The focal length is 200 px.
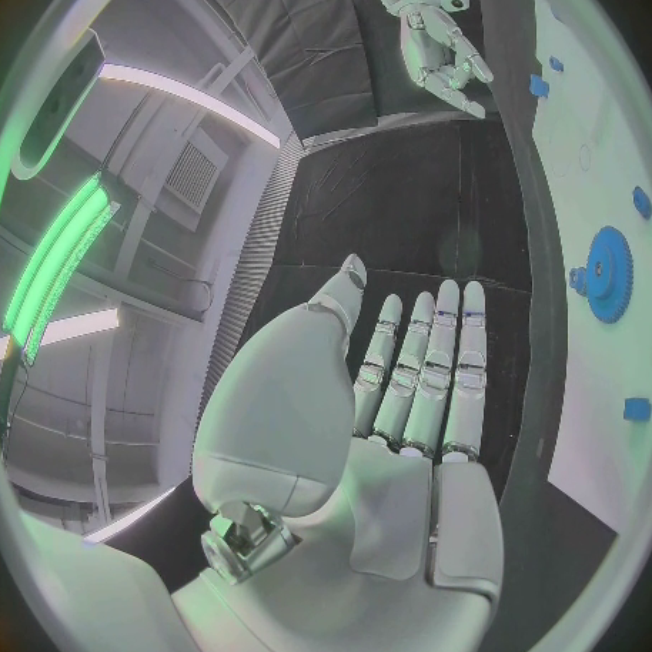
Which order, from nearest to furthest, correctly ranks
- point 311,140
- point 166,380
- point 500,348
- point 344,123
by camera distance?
point 500,348
point 344,123
point 311,140
point 166,380

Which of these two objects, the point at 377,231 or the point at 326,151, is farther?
the point at 326,151

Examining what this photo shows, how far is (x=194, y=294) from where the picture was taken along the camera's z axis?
186.6 centimetres

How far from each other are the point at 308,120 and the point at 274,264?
2.854ft

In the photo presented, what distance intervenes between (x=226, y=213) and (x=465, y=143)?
219.3 centimetres

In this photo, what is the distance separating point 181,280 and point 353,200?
2.03 m

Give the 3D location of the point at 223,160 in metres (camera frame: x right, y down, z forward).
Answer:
(-1.273, -1.625, 1.855)

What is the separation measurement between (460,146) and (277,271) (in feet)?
4.10

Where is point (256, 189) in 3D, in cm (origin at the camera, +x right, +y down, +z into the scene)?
(-74.6, -116.0, 177.7)

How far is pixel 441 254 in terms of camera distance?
27.28 inches

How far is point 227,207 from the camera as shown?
185.6cm

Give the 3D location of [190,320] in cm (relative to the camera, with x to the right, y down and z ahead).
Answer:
(-146.2, -4.6, 179.0)

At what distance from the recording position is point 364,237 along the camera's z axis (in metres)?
0.92

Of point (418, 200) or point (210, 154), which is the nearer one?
point (418, 200)

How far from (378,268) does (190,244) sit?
7.145 ft

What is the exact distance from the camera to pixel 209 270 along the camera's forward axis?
1822 millimetres

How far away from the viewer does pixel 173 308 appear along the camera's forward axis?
175.9 cm

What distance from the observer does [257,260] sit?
1452 mm

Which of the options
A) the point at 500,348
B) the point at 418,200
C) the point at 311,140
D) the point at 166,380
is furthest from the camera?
the point at 166,380

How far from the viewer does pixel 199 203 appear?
177.5 cm

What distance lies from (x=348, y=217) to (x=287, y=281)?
0.48 meters

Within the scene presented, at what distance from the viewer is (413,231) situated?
781 millimetres

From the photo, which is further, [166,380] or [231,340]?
[166,380]
